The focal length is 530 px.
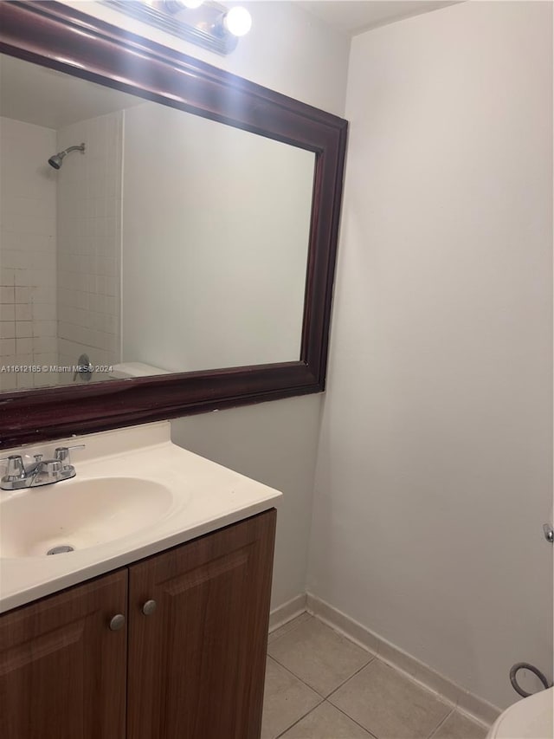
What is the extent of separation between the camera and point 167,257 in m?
1.76

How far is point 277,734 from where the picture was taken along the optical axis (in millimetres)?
1564

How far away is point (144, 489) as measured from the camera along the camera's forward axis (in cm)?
124

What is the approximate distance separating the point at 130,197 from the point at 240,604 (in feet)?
3.90

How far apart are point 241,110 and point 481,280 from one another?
2.78ft

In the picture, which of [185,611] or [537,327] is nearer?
[185,611]

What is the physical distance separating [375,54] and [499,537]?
1.57m

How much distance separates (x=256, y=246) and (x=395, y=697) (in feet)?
5.20

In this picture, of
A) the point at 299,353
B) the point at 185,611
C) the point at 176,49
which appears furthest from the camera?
the point at 299,353

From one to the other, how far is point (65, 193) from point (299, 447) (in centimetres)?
113

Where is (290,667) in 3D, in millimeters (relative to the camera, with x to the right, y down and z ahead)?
(46, 1030, 1835)

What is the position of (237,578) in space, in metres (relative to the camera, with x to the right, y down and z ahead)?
(-0.09, 0.45, 1.16)

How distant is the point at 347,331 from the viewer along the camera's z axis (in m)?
1.90

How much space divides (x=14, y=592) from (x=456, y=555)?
1.33 metres

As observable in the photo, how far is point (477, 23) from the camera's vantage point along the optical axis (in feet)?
4.87

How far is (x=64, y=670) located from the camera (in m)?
0.89

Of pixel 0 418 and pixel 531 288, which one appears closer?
pixel 0 418

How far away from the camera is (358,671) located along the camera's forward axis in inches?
72.1

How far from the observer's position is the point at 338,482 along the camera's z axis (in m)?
2.00

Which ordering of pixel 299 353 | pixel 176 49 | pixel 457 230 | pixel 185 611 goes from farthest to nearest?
pixel 299 353 → pixel 457 230 → pixel 176 49 → pixel 185 611

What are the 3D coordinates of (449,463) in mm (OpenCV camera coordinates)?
(544, 297, 1670)

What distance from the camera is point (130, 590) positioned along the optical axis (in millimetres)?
953
